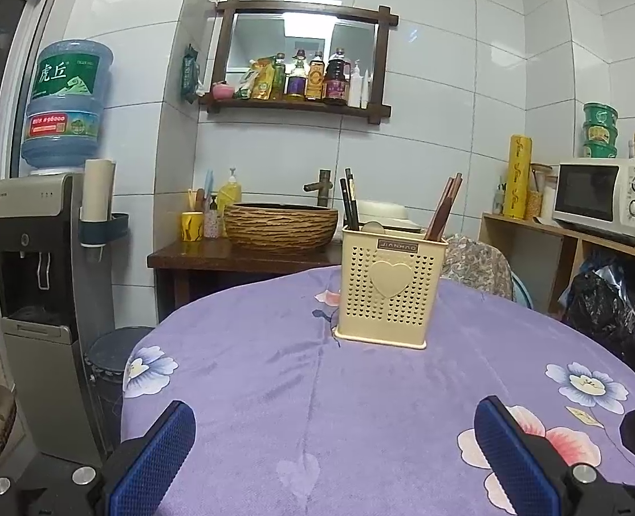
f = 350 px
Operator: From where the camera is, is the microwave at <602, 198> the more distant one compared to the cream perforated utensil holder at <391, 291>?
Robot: Yes.
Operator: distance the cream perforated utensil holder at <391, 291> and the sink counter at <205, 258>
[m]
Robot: 0.671 metres.
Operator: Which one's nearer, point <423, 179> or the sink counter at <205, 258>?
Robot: The sink counter at <205, 258>.
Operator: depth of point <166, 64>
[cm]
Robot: 91.1 centimetres.
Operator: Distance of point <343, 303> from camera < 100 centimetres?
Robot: Yes.
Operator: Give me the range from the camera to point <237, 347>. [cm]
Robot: 42.7 centimetres.
